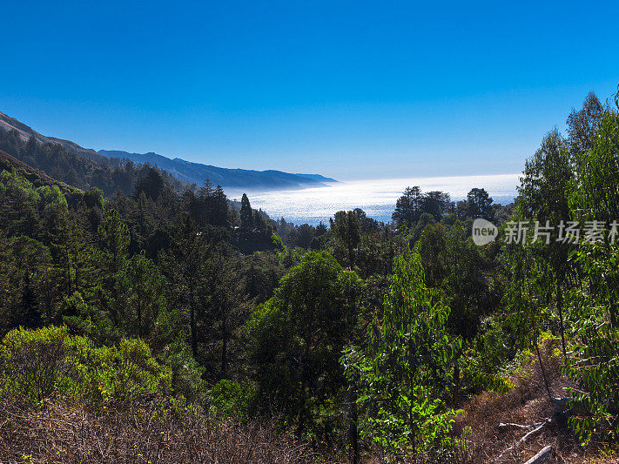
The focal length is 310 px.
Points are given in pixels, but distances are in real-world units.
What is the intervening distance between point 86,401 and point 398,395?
10162 mm

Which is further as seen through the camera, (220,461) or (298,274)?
(298,274)

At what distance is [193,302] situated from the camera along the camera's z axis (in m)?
26.1

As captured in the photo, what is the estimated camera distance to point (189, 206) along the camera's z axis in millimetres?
74101

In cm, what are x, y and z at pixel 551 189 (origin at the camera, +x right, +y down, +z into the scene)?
(974, -171, 1236)

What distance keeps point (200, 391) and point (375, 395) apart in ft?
46.5

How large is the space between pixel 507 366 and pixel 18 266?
4814cm

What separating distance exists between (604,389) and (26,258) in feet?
165

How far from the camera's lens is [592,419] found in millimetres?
5843

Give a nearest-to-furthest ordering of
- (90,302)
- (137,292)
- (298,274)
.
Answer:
(298,274) → (137,292) → (90,302)

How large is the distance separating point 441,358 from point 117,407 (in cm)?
1110

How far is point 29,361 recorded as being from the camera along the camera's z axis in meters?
12.8

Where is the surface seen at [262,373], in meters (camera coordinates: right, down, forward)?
(-2.00, 6.09, 13.52)

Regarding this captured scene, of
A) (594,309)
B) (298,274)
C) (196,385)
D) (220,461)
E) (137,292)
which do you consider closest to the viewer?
(594,309)

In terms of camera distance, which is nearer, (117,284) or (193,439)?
(193,439)

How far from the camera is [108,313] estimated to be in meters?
25.1

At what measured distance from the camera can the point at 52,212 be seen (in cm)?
5155

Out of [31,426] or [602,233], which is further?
[31,426]

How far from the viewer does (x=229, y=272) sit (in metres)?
34.3

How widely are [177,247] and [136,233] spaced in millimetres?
31507

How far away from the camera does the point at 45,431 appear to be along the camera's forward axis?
7.52 m

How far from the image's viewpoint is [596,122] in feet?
65.6

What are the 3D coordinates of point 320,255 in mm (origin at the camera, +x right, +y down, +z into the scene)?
(543, 1082, 14436)
